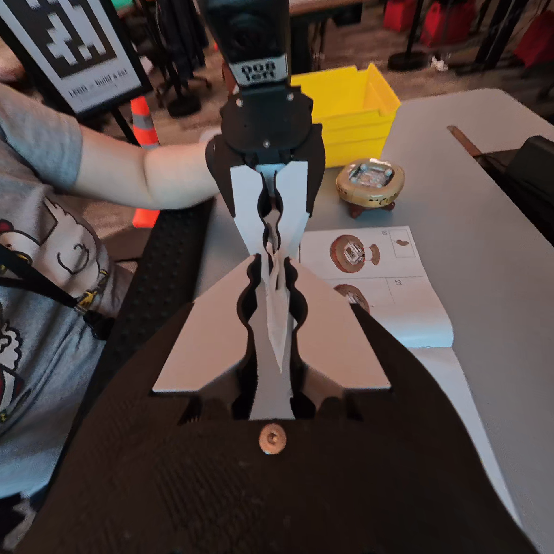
What distance is the point at (498,360) from the camera at, in centimetres? Round it. Answer in JSON. Answer: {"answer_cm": 25}
how far is it the tan round Lego pot seen at (370,182) to the point at (25,372)
I need it in centimetres. Round it. Answer in JSON. Answer: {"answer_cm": 50}
what is distance of the paper seen at (277,314) to the camera
I need it in centimetres. Round it. Answer in JSON. Answer: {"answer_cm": 17}
Judge whether the tan round Lego pot seen at (370,182) lies more than 87 cm away from the camera. Answer in JSON. Answer: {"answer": false}
Work out how far the paper seen at (277,314) is from the point at (410,77). I need it in centimetres. Round it. Answer in JSON. Answer: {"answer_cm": 326}
Where along the depth axis is the point at (469,76), counting from the camera, in centimetres? Round it. Answer in JSON. Answer: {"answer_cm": 219}
Range to the point at (49,250), in centimetres? Round it. Answer in JSON. Answer: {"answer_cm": 29}
how far away is the point at (410,77) from the camera in this shot
I need it in centimetres. Round it. Answer in JSON. Answer: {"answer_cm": 234}
